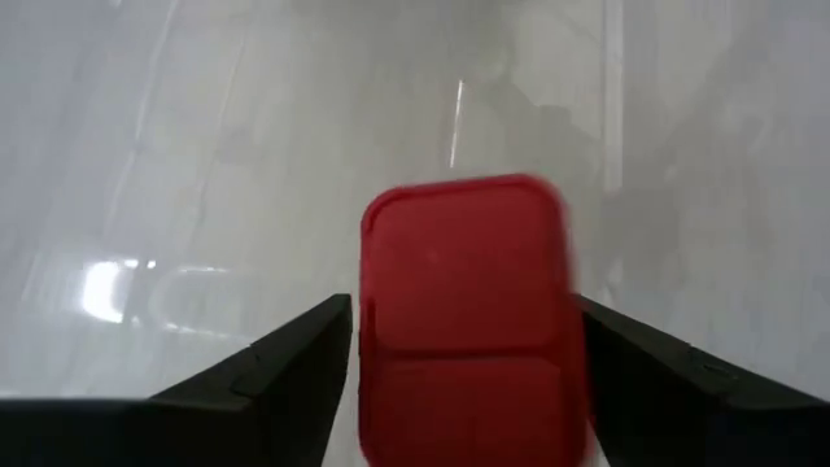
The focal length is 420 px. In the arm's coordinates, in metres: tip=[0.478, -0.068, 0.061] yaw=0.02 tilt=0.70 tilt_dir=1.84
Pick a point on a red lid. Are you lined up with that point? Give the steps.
Red lid: pixel (467, 299)
Where the gripper would land if it went straight down: (457, 310)
Gap right in the picture ≈ 0.005 m
Gap up in the picture ≈ -0.002 m
Picture right, in the arm's axes = (cos(yaw), sin(yaw)) = (cos(0.02), sin(0.02)) = (1.000, 0.020)
Picture up, in the arm's axes = (-sin(yaw), cos(yaw)) = (-0.020, 1.000)
Move = gap right · picture right + gap up · picture up = 0.005 · (1.000, 0.020) + (-0.002) · (-0.020, 1.000) = (0.005, -0.002) m
New position = tip + move = (0.478, -0.068) + (0.005, -0.002) = (0.483, -0.070) m
Length of the move = √(0.005² + (-0.002)²) = 0.005 m
Lined up (within 0.02 m)? 0.005 < 0.02, so yes
